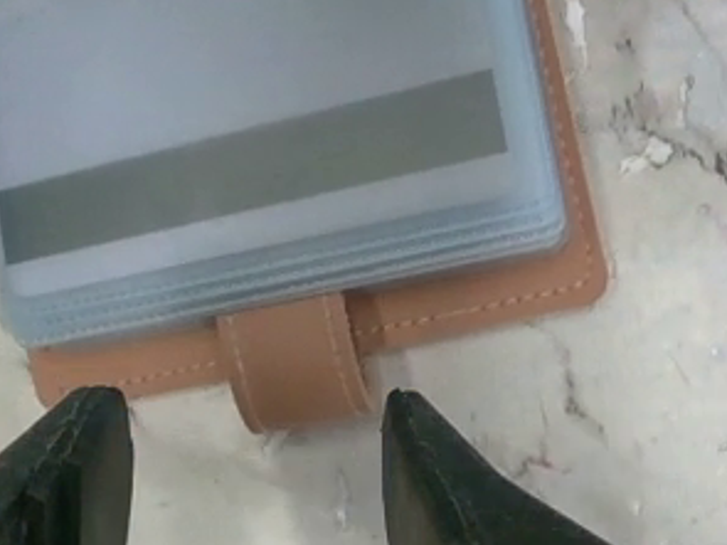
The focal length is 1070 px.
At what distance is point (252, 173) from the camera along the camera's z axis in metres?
0.173

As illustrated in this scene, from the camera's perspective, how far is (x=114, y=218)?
0.176m

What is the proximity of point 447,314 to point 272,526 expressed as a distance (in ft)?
0.168

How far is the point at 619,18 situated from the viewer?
17.8 cm

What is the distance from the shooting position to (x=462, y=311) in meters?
0.183

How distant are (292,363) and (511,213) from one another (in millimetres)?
43

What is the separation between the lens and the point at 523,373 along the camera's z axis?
186 mm

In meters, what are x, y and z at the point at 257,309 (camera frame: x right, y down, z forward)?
(-0.018, 0.006, 0.176)

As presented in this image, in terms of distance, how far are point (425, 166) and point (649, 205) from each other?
1.55 inches

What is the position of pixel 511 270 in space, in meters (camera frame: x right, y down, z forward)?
(0.024, 0.000, 0.178)

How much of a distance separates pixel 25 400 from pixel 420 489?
0.116m

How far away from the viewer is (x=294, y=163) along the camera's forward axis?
17.2 centimetres

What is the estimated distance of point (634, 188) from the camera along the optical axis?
0.592ft

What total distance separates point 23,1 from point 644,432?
128 mm

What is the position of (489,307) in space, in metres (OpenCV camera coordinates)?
(0.021, 0.006, 0.182)

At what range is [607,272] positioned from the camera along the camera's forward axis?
0.594ft

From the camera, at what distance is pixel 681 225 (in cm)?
18.0

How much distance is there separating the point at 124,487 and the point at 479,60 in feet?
0.275
